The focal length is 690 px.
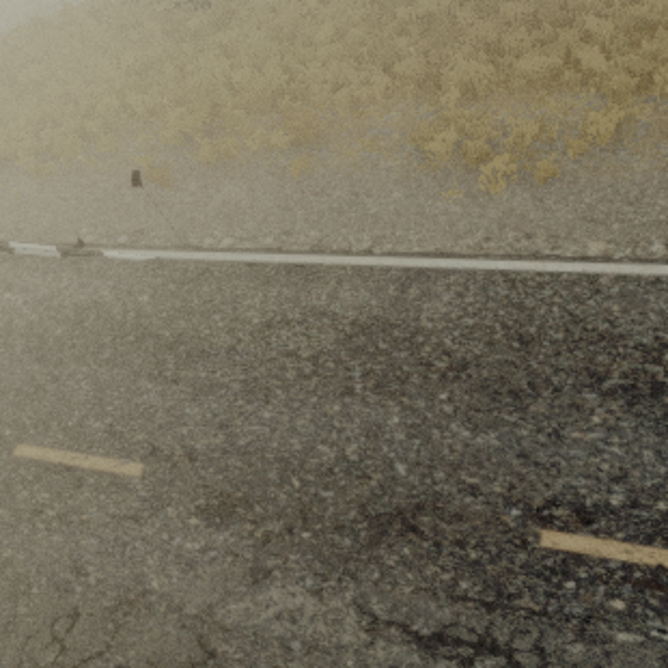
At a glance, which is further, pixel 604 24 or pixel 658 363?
pixel 604 24

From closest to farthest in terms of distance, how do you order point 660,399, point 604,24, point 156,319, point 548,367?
point 660,399 < point 548,367 < point 156,319 < point 604,24

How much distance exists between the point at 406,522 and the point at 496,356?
236cm

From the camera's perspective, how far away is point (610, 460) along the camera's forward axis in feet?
26.3

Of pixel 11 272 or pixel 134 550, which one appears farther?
pixel 11 272

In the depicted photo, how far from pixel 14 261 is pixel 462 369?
8683 millimetres

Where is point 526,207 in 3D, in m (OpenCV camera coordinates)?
(2.93, -1.96, 10.33)

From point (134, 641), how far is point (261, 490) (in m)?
2.17

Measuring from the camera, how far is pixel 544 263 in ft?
31.5

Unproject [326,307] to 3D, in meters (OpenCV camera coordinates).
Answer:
(-0.12, -0.45, 10.22)

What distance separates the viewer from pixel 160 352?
10.6m

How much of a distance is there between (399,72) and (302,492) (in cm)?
788

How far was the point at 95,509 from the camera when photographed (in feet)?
31.4

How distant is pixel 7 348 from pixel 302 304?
5141mm

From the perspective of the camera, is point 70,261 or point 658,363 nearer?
point 658,363

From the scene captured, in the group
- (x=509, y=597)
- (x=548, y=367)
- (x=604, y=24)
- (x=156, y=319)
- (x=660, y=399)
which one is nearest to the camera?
(x=509, y=597)

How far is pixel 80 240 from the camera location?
12.4m

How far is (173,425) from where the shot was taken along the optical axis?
32.4ft

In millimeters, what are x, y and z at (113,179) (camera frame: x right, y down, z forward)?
(-4435, -3138, 13496)

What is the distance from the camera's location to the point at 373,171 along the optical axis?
38.1 ft

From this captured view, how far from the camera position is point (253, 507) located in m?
8.95

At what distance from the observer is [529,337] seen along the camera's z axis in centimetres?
905

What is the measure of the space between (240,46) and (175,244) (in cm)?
548
